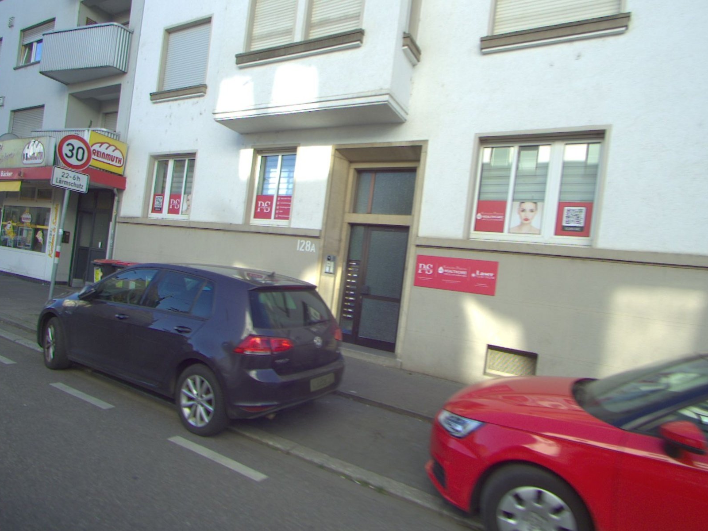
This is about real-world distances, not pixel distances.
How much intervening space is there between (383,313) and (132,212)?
7325 millimetres

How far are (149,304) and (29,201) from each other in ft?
42.5

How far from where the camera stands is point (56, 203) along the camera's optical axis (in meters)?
12.9

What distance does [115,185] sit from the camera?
11.1 meters

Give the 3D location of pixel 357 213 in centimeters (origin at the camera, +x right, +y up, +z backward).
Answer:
(6, 98, -869)

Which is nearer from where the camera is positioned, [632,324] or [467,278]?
[632,324]

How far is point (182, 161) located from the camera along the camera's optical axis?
10639mm

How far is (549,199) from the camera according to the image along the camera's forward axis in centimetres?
674

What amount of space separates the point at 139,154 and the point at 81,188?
398 cm

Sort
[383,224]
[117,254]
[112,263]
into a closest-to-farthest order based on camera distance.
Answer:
[383,224] < [112,263] < [117,254]

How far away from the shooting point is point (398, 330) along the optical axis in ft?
25.6

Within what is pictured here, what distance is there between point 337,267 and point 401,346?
2057mm

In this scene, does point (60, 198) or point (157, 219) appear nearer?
point (157, 219)

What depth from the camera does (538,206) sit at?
6800mm

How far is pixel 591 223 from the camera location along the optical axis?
648cm

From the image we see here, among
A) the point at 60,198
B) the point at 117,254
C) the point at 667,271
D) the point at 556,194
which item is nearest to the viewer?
the point at 667,271

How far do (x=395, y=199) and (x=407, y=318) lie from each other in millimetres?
2252

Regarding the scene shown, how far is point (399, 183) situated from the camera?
8.28 meters

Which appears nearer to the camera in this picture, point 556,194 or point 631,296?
point 631,296

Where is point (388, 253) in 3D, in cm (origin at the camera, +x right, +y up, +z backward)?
(63, 21, -821)

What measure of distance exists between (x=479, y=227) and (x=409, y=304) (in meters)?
1.65

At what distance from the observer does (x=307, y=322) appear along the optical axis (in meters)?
4.30

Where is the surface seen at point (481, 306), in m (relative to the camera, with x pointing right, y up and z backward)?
(1.95, -0.61, -6.81)
